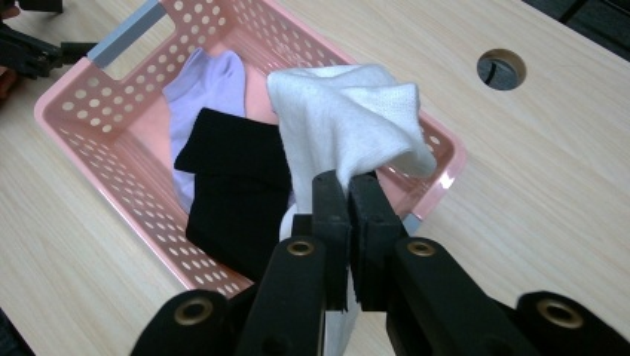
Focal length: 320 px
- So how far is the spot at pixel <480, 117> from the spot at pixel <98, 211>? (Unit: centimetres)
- 40.0 cm
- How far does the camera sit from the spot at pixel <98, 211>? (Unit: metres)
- 0.329 m
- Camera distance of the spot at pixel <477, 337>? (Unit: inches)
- 1.9 in
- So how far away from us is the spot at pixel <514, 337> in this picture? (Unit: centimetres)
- 4.8 cm
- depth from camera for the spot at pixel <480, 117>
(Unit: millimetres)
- 324 mm
